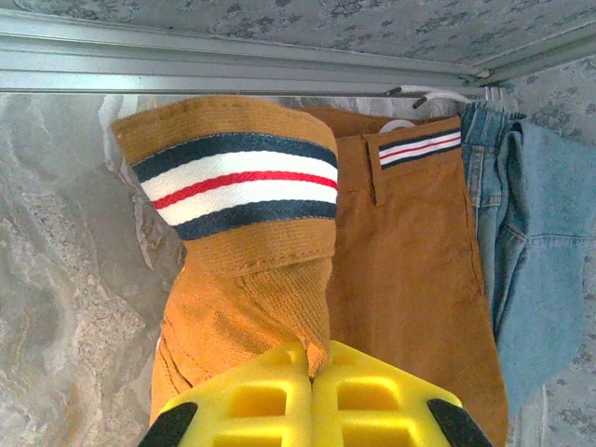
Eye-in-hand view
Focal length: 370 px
Question: From where the camera is, is pixel (140, 422) the more distant one compared to pixel (372, 99)? Write 1 for yes and 0 for no.
Answer: 0

Question: Can you tell how far pixel (551, 373) is from the camera in centimeters?
Answer: 48.3

Question: Which is the far one, pixel (579, 198) or pixel (448, 333)?
Answer: pixel (579, 198)

Question: What depth does the camera see pixel (507, 140) at in centimeters?
Answer: 35.5

Question: Pixel (489, 358) is how far from the camera in centimeters?
Answer: 34.8

Question: Distance between pixel (140, 422) and pixel (579, 198) please
Give it in centimeters.
Answer: 52.2

Question: What's the distance between pixel (551, 373) and pixel (448, 333) in centimeters?
Answer: 26.8

